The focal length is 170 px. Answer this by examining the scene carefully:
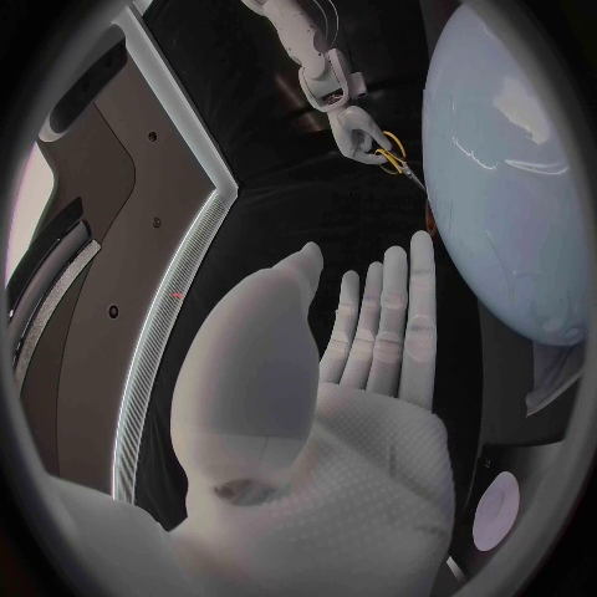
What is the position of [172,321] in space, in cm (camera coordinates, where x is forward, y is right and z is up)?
(108.8, -99.8, -14.0)

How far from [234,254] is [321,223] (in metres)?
0.640

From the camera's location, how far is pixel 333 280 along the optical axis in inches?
29.78

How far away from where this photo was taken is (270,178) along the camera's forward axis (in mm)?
1342

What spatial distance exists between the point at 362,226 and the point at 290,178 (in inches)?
29.97

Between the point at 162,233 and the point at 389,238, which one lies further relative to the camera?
the point at 162,233

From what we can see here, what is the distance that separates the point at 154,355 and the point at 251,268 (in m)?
0.936

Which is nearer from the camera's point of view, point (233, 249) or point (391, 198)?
point (391, 198)

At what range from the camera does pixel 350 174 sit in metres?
0.990

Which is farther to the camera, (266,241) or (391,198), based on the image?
(266,241)

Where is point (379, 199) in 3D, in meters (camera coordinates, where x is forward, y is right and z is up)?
(0.827, 0.448, 0.449)

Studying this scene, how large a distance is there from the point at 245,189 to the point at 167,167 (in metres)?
0.774

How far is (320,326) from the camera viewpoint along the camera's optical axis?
0.697 meters

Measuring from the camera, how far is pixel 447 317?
1.649ft

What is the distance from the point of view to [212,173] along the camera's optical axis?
1.212 m

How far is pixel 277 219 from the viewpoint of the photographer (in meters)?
1.095

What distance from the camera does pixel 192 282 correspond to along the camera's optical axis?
3.975 feet

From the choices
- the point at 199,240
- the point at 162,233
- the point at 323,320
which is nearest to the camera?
the point at 323,320

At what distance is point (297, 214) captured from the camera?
3.391ft

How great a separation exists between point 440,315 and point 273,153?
1.469m

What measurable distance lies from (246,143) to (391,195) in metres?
1.184

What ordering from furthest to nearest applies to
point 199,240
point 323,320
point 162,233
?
point 199,240, point 162,233, point 323,320

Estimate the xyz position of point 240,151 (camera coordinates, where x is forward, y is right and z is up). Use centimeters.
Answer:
(122.0, -52.8, 104.7)
